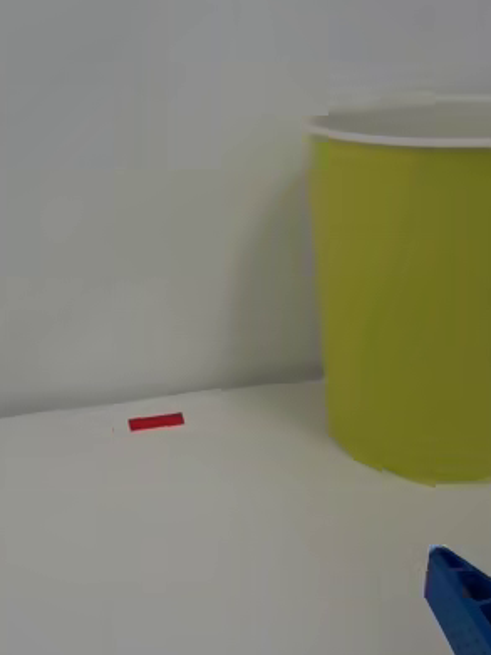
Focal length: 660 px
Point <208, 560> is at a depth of 0.392 m.
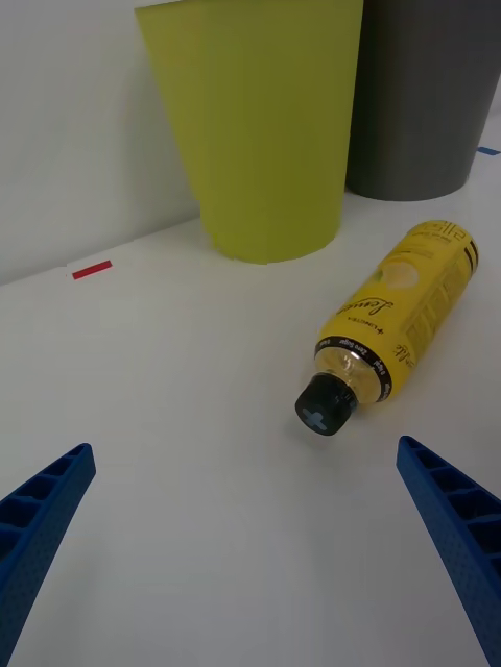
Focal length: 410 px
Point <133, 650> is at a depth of 0.192 m.
